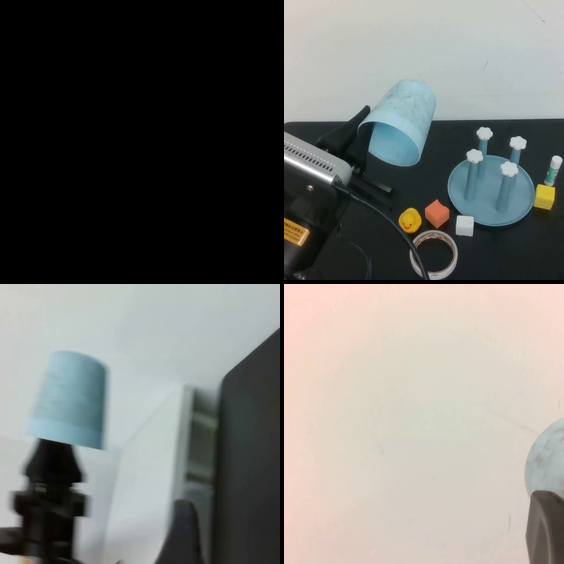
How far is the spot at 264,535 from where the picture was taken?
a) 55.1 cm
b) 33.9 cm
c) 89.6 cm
a
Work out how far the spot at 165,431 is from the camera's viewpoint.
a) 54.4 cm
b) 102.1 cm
b
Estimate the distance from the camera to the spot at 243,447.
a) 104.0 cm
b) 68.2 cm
b
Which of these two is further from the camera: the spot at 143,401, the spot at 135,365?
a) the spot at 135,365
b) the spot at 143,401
b
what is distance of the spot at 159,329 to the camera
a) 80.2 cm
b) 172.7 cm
a
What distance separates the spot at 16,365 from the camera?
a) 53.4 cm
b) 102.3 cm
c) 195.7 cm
b
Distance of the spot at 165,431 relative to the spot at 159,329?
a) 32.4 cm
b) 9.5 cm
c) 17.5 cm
a
